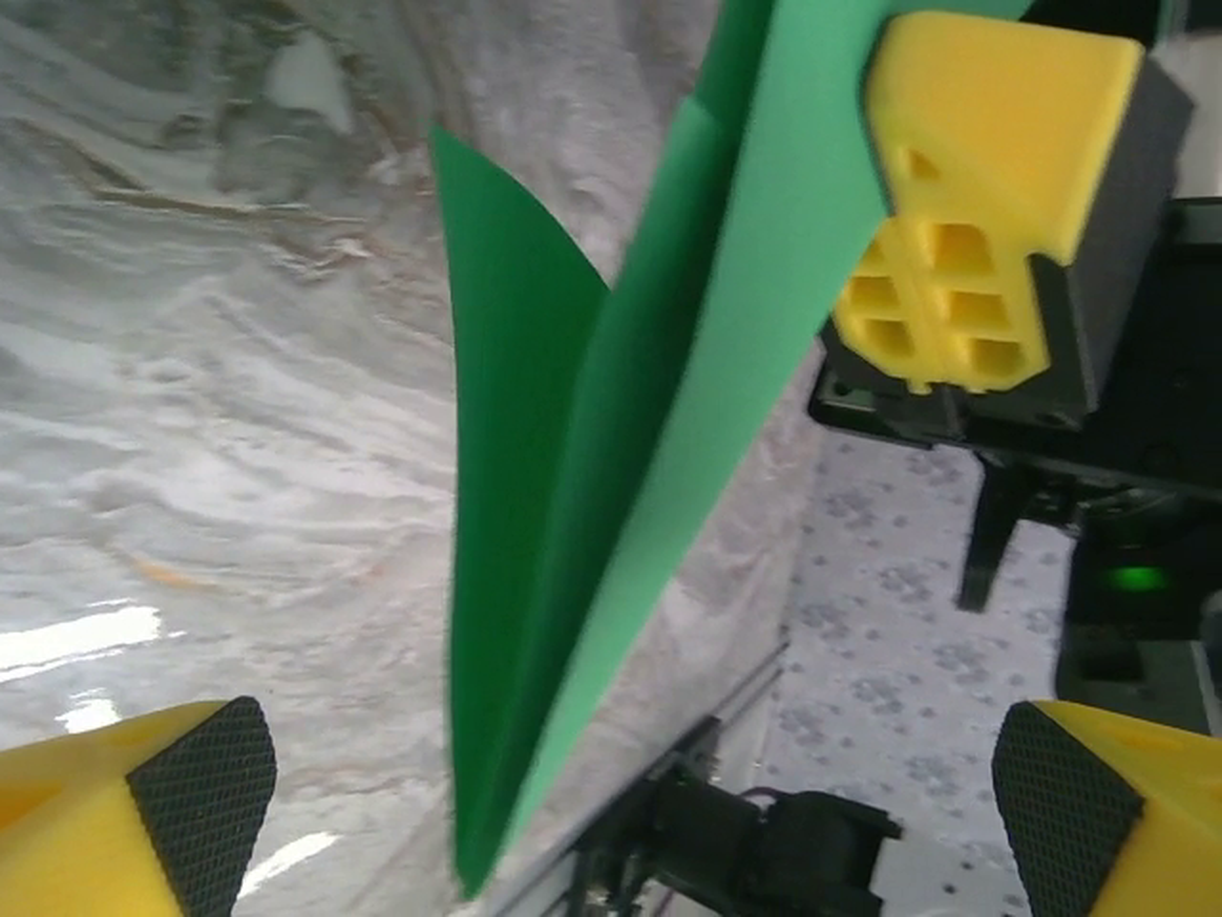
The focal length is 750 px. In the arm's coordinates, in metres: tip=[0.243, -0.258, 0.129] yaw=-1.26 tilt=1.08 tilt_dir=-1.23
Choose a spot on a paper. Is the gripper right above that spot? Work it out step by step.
Paper: at (600, 449)
Going straight down, the gripper lands at: (95, 523)
Error right in the image ≈ 0.000 m
Error up in the image ≈ 0.039 m
Image right, in the arm's axes = (cos(yaw), sin(yaw)) = (cos(-1.26), sin(-1.26)) = (0.306, -0.952)
Image up, in the arm's axes = (-sin(yaw), cos(yaw)) = (0.952, 0.306)
Move = error right × image right + error up × image up = 0.000 × (0.306, -0.952) + 0.039 × (0.952, 0.306) = (0.037, 0.012) m
Goal = tip + move = (0.243, -0.258) + (0.037, 0.012) = (0.280, -0.246) m
Distance to move = √(0.037² + 0.012²) = 0.039 m
Lined up (within 0.02 m)? 0.039 ≥ 0.02, so no
